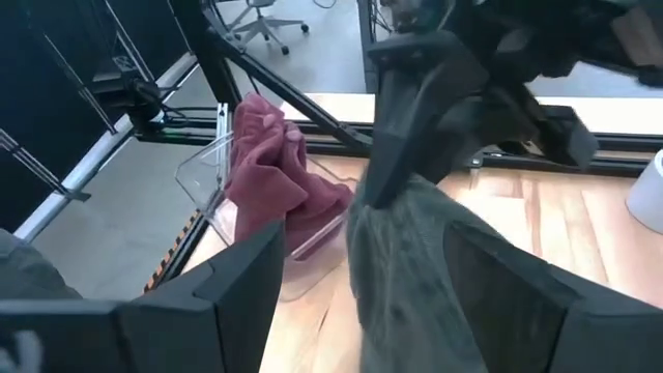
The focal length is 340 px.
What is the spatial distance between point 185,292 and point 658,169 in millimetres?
540

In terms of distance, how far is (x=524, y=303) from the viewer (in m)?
0.069

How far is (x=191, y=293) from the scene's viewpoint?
0.206ft

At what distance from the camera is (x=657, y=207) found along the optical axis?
1.334 feet

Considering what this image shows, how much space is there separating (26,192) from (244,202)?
106.53 inches

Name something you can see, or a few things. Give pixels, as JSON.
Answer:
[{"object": "hanging grey cloth", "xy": [415, 280]}]

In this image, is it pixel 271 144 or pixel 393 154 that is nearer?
pixel 393 154

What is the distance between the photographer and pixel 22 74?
2230 mm

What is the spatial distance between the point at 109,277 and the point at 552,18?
2.234m

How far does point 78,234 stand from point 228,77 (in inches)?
85.93

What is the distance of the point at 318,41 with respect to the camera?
10.398 feet

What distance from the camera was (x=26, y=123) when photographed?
88.65 inches

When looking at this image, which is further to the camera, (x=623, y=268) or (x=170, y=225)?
(x=170, y=225)

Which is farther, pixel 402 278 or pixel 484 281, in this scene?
pixel 402 278

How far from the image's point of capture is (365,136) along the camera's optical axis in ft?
2.051

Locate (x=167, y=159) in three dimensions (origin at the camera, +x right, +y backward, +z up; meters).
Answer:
(-1.216, -2.521, 0.221)

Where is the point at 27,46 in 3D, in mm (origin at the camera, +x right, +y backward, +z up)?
(-2048, -2268, 967)

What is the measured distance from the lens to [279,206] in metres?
0.375
